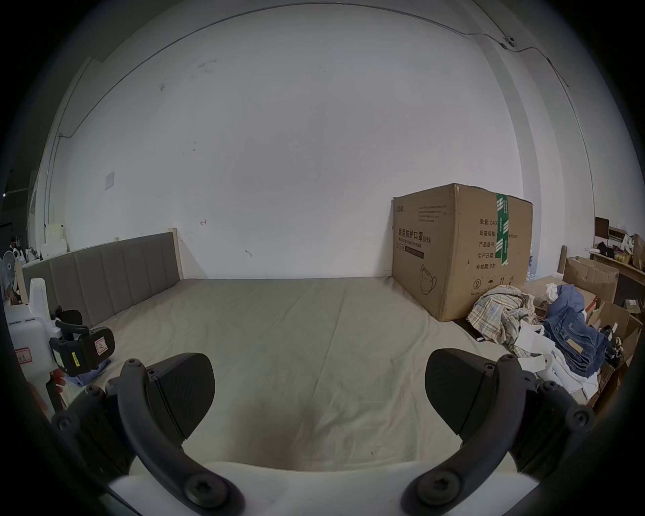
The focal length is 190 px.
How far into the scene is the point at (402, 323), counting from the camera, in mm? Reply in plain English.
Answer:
From the lens, the point at (402, 323) is about 616 mm away.
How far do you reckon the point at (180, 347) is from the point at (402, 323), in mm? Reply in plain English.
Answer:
Measured point to point, the point at (180, 347) and the point at (402, 323) are 751 mm apart.
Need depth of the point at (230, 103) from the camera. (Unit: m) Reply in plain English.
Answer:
The camera is separated from the point at (230, 103) by 0.946 m.
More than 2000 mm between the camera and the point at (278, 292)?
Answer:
No.
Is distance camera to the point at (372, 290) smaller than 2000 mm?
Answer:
Yes.
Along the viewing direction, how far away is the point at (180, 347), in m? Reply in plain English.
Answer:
The point at (180, 347) appears at a camera distance of 0.450 m.
